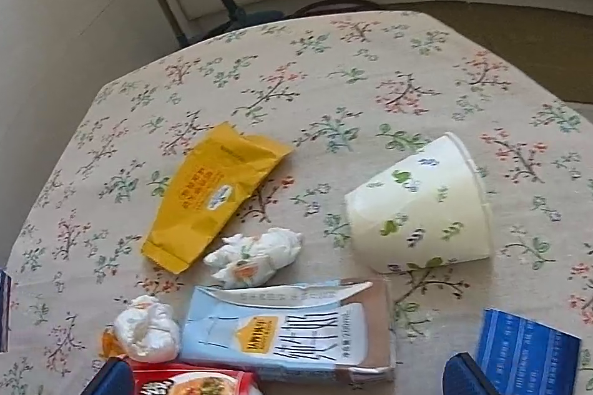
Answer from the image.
(1) In a Ken Burns effect going from the paper cup to the yellow snack packet at (x=225, y=166), does the view drift left or right?
Solution: left
(2) From the camera's view, which side of the yellow snack packet at (x=225, y=166) faces away from the paper cup, left or right, so a sideways reach there won't hit the paper cup?
Solution: left
